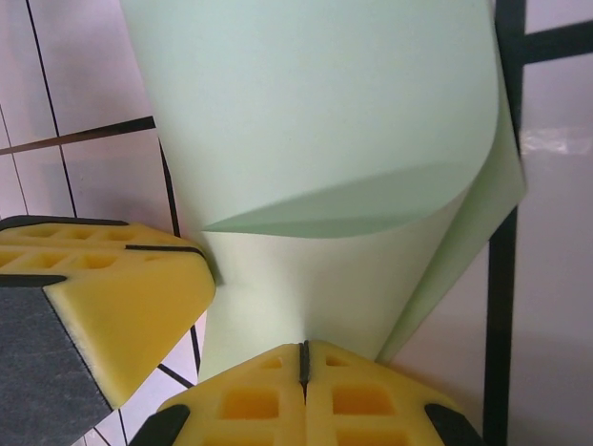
Operator: What distance is point (78, 140) from the camera at?
a) 170 millimetres
b) 114 millimetres
Robot: a)
Operator: Point (103, 320) is how far from the camera?
a) 88 millimetres
b) 43 millimetres
Robot: a)
Operator: How far off is point (241, 106) from point (103, 320)?
a) 94 millimetres
b) 227 millimetres
c) 61 millimetres
d) 146 millimetres
Robot: c)
